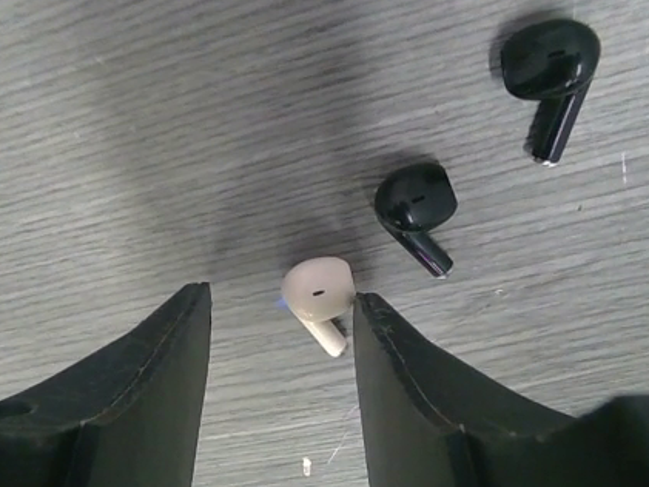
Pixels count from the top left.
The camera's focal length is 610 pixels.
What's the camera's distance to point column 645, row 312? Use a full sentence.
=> From the viewpoint of this photo, point column 645, row 312 is 15.9 cm away.
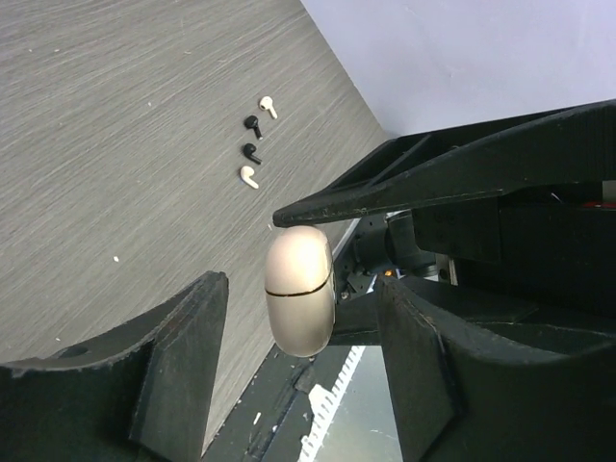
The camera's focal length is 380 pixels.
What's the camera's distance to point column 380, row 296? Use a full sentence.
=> From the viewpoint of this photo, point column 380, row 296 is 13.1 cm away.
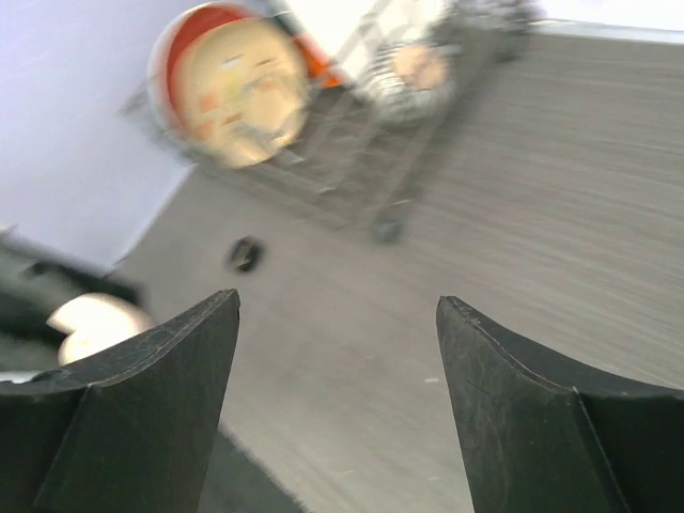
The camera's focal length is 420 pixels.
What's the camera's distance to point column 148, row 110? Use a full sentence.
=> From the viewpoint of this photo, point column 148, row 110 is 73.9 cm away.
